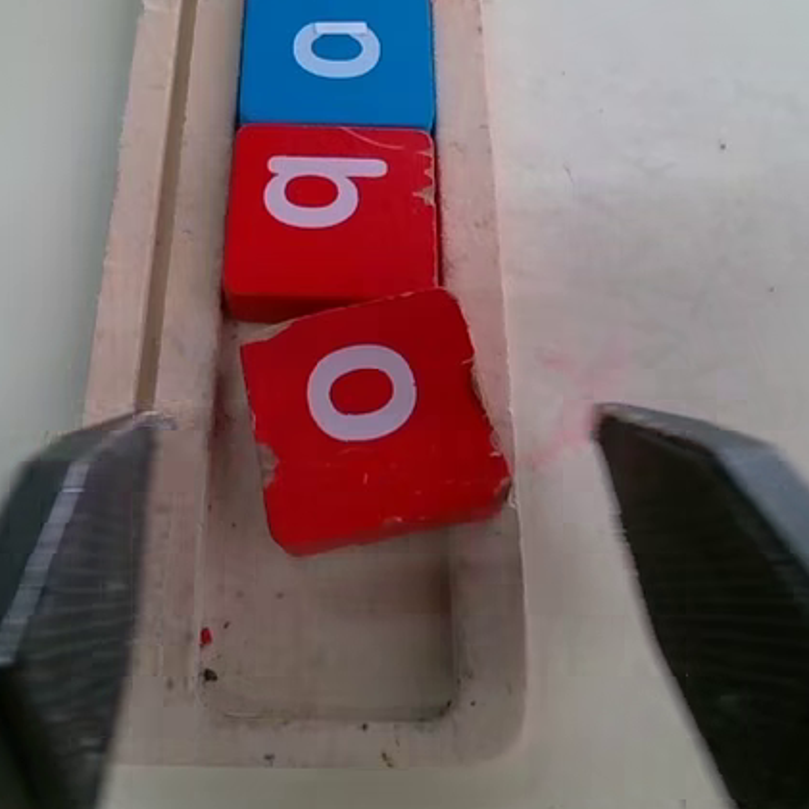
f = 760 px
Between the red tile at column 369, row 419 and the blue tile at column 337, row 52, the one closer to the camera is the red tile.
